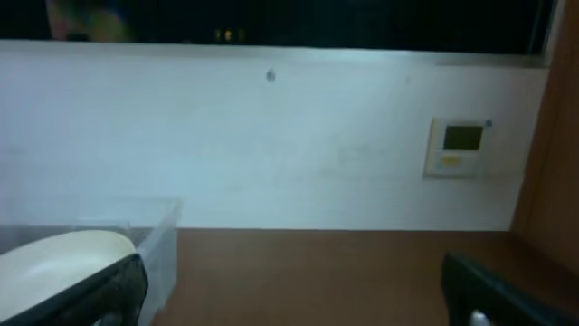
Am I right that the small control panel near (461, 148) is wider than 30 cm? no
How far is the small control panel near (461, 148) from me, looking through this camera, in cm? 60.1 cm
